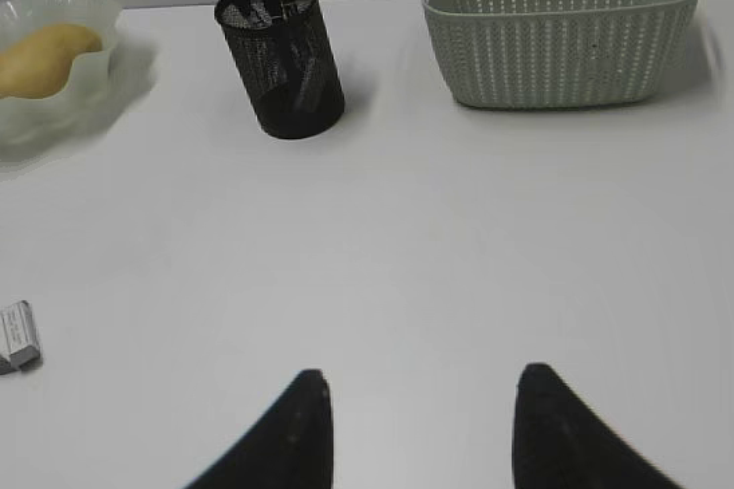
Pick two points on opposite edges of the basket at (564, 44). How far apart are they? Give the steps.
True size ≈ 17.7 cm
Opposite edges: (433, 46), (683, 46)
Apparent size = 683 - 433 = 250 px
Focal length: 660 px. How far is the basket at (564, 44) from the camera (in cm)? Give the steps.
Depth = focal length * true size / apparent size = 660 * 17.7 / 250 = 46.7 cm
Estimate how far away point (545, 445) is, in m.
0.097
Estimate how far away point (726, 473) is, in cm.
32.6
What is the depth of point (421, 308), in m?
0.411
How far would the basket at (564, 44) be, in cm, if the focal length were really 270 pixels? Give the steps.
Depth = focal length * true size / apparent size = 270 * 17.7 / 250 = 19.1 cm
